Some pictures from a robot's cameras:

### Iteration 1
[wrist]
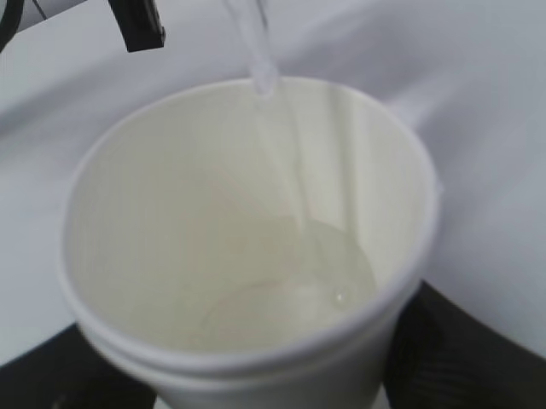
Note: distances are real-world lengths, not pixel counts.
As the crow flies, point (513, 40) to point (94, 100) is 0.331 metres.
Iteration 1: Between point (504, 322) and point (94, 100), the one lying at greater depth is point (94, 100).
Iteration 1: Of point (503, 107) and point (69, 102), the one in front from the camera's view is point (503, 107).

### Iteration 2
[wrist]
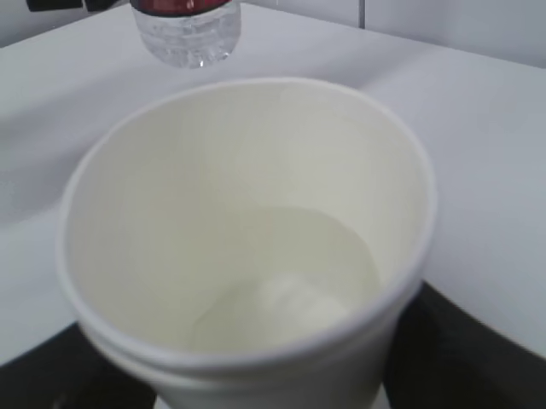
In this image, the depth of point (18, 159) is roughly 0.351 metres.
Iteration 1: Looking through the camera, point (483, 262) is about 0.168 metres away.
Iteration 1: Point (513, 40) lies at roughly 0.271 metres from the camera.
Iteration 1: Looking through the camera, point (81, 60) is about 0.458 metres away.
